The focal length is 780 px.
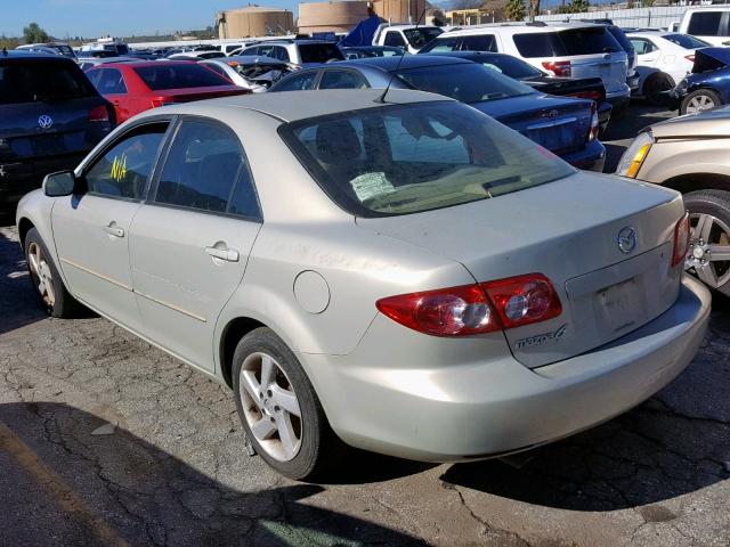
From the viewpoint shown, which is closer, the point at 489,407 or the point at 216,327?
the point at 489,407

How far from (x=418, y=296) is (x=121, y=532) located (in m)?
1.56

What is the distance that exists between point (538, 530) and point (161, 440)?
6.17ft

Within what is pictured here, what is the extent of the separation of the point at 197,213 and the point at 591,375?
1.96 metres

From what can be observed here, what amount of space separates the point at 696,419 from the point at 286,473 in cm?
194

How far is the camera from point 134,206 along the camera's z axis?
13.7 feet

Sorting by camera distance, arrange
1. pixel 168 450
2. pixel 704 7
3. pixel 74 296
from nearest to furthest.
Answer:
pixel 168 450
pixel 74 296
pixel 704 7

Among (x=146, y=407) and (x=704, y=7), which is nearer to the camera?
(x=146, y=407)

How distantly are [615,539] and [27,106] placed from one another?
24.7ft

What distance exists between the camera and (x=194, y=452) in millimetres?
3676

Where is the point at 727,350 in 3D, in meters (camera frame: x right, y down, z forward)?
(2.05, 0.43, 4.39)

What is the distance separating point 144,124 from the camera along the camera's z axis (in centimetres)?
436

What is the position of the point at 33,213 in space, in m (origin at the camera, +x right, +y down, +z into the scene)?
(-2.28, -0.41, 5.34)

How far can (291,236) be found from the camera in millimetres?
3117

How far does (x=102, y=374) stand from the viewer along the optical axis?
15.2 ft

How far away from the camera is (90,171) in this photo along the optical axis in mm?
4832

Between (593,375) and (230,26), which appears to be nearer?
(593,375)

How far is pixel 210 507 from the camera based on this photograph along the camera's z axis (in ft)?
10.6

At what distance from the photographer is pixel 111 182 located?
4.57 m

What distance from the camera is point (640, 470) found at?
10.8 ft

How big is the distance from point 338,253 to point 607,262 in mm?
1013

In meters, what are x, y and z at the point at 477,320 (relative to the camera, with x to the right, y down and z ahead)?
(0.38, 0.16, 2.66)

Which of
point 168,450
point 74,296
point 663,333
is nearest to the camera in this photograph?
point 663,333
